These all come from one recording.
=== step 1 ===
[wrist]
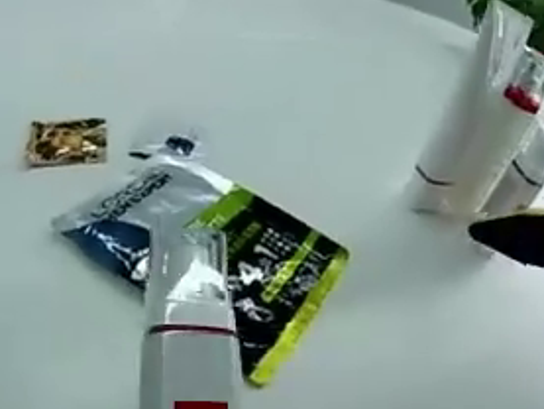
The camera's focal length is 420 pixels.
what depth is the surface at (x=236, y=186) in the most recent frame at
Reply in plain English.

0.307 meters.

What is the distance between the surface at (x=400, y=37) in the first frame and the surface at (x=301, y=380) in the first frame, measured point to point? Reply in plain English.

I'd say 0.842 meters.

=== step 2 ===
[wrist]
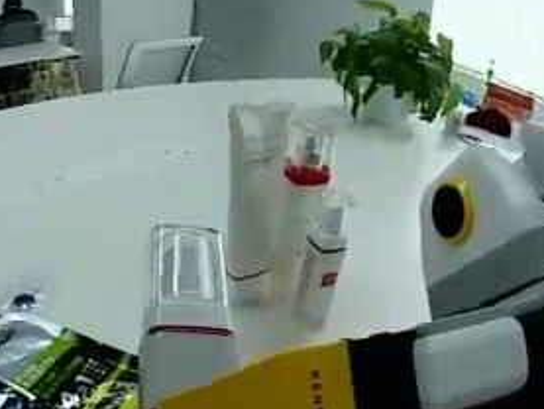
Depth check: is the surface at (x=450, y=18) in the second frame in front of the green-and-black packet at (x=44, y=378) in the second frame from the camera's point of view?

No

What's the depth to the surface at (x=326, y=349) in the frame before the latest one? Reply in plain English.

The camera is 0.226 meters from the surface at (x=326, y=349) in the frame before the latest one.

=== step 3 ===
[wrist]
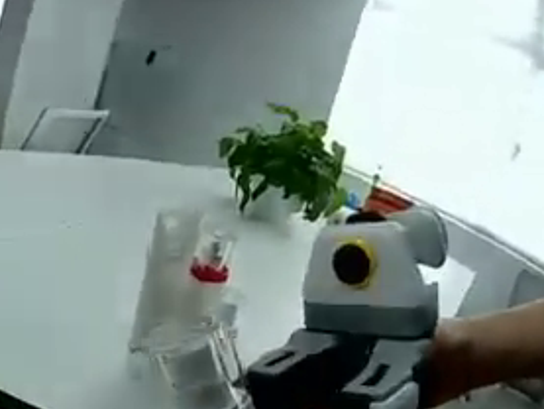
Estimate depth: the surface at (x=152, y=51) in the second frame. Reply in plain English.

1.283 meters from the camera.

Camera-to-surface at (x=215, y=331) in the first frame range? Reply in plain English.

Somewhere near 0.114 meters.

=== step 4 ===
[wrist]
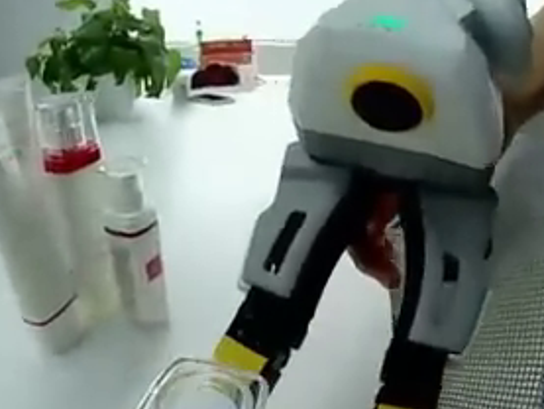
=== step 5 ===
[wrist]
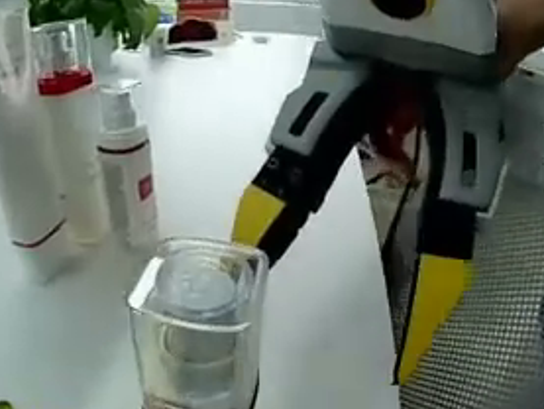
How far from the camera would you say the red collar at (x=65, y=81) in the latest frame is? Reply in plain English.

It's about 0.240 meters away.

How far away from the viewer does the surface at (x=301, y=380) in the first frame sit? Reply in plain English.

I'd estimate 0.207 meters.

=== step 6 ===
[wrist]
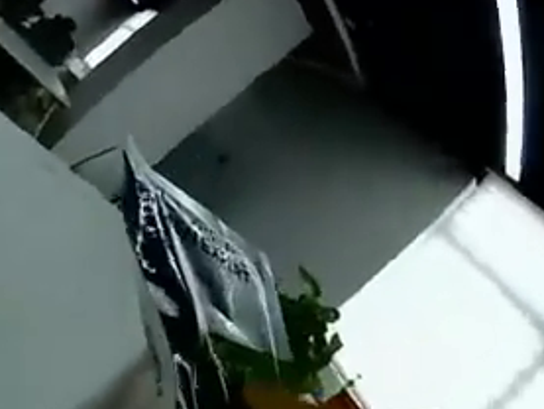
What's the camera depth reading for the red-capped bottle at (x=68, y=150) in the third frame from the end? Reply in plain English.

0.249 meters.

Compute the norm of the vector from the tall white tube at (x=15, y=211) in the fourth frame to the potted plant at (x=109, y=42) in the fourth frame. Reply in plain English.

Straight line: 0.810 meters.

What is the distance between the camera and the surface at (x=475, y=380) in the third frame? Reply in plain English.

Roughly 0.276 meters from the viewpoint.

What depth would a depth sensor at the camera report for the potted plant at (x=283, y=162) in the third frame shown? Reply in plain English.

About 1.137 meters.

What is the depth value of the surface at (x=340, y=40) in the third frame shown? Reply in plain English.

That's 2.712 meters.

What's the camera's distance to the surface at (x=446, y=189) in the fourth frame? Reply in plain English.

It's 0.153 meters away.

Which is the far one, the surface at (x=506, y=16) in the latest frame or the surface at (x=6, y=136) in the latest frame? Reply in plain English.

Farther: the surface at (x=506, y=16) in the latest frame

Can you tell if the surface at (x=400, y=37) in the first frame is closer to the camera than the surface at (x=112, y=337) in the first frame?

No

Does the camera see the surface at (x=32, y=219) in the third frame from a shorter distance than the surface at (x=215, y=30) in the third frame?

Yes

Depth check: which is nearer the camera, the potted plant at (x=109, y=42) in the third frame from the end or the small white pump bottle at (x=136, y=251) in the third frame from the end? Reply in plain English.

Closer: the small white pump bottle

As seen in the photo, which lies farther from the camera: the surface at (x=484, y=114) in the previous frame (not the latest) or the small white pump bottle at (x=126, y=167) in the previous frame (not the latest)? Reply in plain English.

The small white pump bottle at (x=126, y=167) in the previous frame (not the latest), it's more distant.

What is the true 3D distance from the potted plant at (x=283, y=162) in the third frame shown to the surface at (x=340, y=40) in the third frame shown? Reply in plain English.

My estimate is 1.935 meters.

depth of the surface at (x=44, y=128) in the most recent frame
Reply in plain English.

Approximately 2.817 meters.

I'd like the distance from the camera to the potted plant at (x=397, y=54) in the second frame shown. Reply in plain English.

Estimated at 0.971 meters.

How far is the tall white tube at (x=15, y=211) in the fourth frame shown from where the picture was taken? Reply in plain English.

It's about 0.205 meters away.

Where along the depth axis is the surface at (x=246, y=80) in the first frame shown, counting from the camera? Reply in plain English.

It's 0.459 meters away.

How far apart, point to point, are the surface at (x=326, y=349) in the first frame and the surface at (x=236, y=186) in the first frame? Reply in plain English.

About 0.138 meters apart.

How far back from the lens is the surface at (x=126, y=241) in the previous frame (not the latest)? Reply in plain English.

It's 0.282 meters away.

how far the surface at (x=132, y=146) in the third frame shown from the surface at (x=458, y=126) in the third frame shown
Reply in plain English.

2.704 meters or so.

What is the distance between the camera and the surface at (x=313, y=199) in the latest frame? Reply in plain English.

Somewhere near 3.256 meters.

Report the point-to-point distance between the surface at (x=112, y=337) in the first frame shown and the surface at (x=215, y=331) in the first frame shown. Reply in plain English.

Just about 0.108 meters.

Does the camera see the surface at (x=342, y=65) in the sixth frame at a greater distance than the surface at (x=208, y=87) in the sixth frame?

Yes

